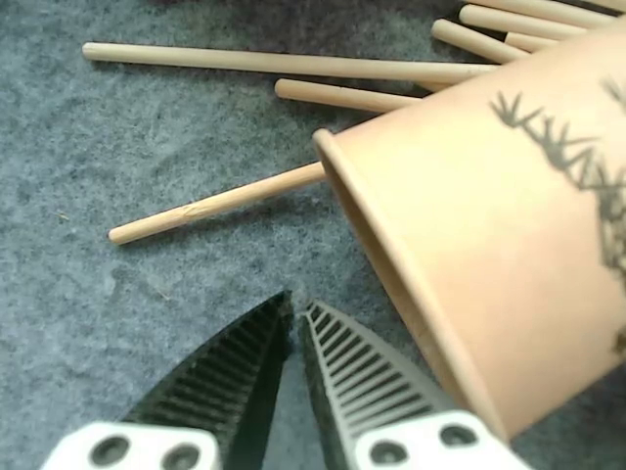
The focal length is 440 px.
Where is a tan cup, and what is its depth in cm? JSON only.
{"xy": [481, 195], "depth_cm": 6.4}
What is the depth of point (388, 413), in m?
0.08
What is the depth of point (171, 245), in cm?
14.3
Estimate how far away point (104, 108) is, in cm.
15.0
